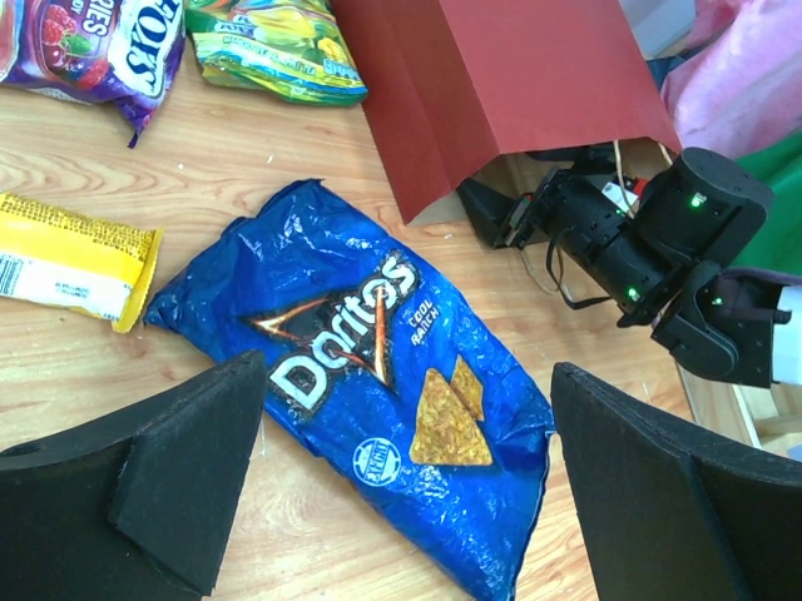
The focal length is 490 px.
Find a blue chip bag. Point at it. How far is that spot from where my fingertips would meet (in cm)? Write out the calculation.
Where the fingertips would meet: at (406, 366), depth ≈ 14.9 cm
Blue chip bag: at (394, 385), depth ≈ 32.7 cm
Ahead = object depth - fingertip depth = 32.7 - 14.9 = 17.8 cm
Right of the fingertips ≈ -0.9 cm
Down from the fingertips ≈ 3.5 cm
Straight-line distance = √(ahead² + right² + down²) = √(17.8² + (-0.9)² + 3.5²) = 18.2 cm
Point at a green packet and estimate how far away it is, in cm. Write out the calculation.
Pixel: (282, 46)
Edges: (196, 52), (348, 52)
Apparent size = 348 - 196 = 152 px
True size ≈ 12.0 cm
Depth = focal length × true size / apparent size = 490 × 12.0 / 152 = 38.7 cm
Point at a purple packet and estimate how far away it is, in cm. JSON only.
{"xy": [82, 50], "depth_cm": 26.9}
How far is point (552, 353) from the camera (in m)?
0.468
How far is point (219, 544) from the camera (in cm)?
11.6
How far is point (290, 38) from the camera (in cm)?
36.1
